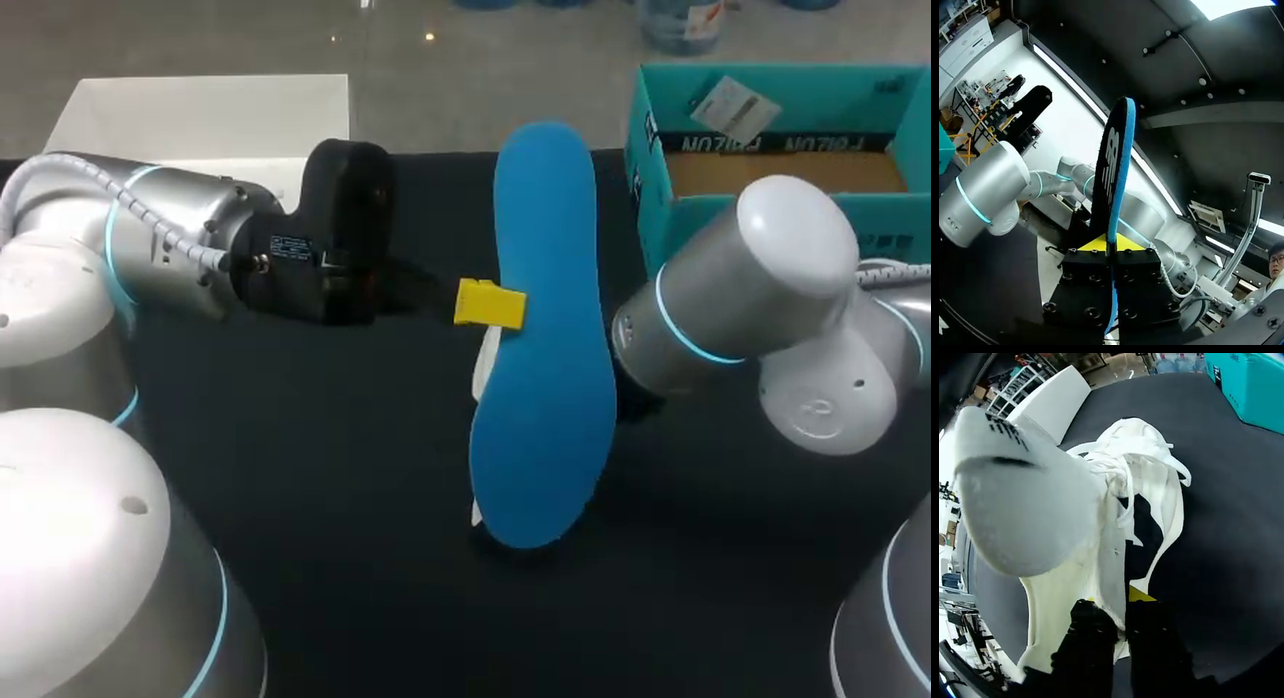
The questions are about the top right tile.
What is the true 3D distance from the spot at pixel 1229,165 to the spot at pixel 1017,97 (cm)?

445.8cm

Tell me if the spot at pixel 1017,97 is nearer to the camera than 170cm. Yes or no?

No

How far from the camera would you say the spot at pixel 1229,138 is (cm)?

192.8cm

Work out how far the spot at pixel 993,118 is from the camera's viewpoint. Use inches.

77.1in

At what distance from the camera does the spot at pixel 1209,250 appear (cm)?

462.3cm

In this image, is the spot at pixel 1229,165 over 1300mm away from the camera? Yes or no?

Yes

